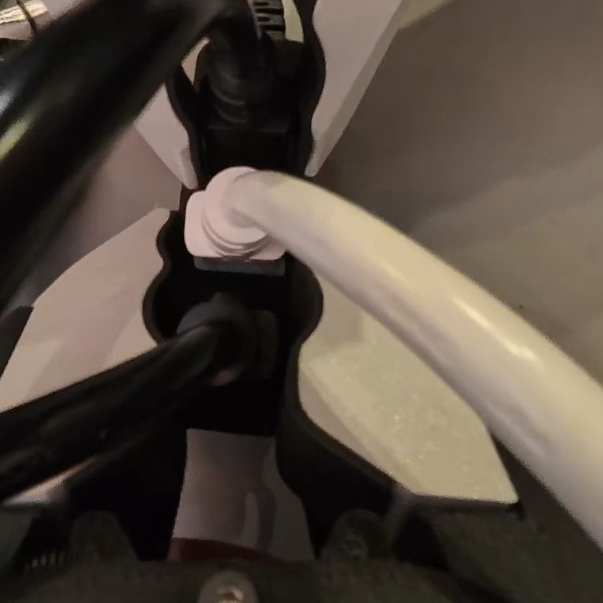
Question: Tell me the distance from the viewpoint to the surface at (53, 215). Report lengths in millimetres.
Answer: 33 mm

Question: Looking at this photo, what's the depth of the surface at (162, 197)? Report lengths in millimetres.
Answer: 165 mm

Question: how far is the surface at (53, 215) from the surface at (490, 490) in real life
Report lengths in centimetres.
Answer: 6.1 cm

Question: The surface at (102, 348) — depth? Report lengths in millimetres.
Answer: 80 mm

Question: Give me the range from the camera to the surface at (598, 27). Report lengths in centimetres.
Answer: 18.6 cm

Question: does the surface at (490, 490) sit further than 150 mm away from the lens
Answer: nope

